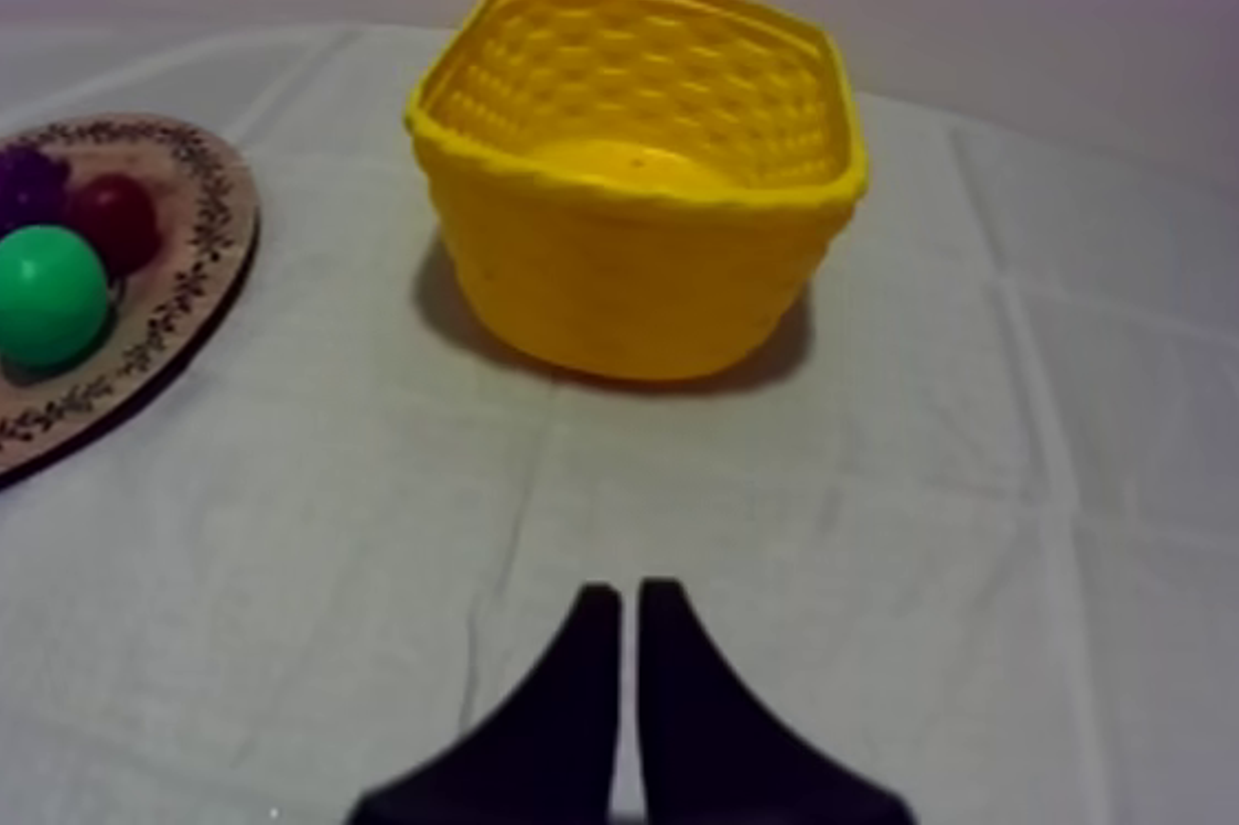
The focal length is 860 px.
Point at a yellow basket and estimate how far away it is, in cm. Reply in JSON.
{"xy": [636, 129], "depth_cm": 48.0}
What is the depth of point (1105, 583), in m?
0.33
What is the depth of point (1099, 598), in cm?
31.9
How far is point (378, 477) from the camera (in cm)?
31.0
